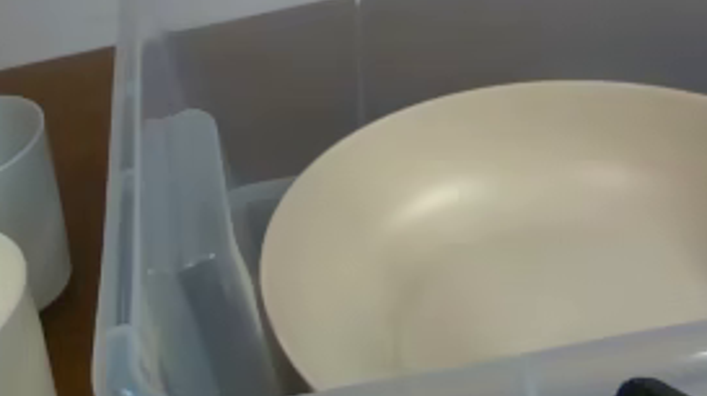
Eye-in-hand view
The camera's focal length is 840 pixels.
Question: In this picture, how far from the camera is the surface at <73, 14>, in inches? Use a full sentence.
Answer: The surface at <73, 14> lies at roughly 23.0in from the camera.

Question: In this picture, how far from the camera is the surface at <640, 97>, in inches? Use a full sentence.
Answer: The camera's distance to the surface at <640, 97> comes out to 13.4in.

Question: What's the distance to the surface at <255, 195> from the camera position, in inches? Use a full sentence.
Answer: The scene depth at the surface at <255, 195> is 16.1in.

